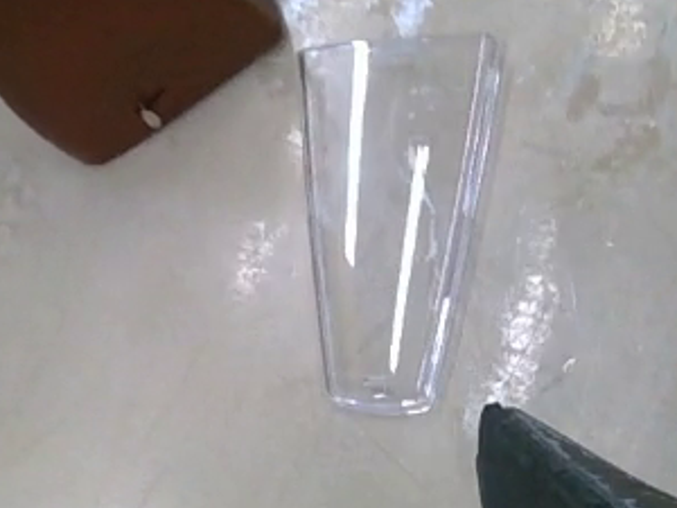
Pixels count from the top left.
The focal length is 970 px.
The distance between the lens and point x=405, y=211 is 14.6 inches.
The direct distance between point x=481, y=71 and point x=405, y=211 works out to 2.4 inches.
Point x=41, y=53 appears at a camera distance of 13.6 inches.
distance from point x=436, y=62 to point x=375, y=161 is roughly 1.8 inches
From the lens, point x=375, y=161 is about 15.0 inches away.
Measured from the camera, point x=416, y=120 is 15.0 inches away.
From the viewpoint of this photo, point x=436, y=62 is 15.1 inches away.
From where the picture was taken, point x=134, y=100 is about 15.1 inches away.
